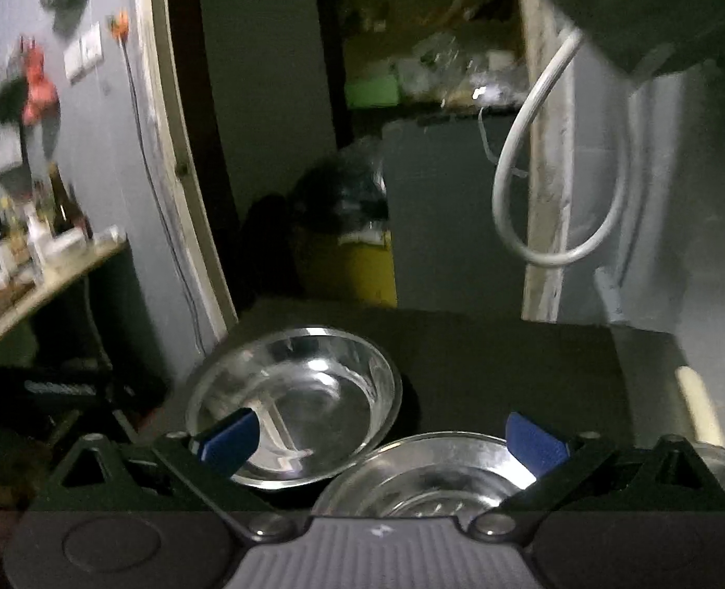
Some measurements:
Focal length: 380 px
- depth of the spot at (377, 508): 21.4 cm
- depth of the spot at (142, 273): 89.7 cm
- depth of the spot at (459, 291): 106.7 cm
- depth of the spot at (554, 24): 39.5 cm
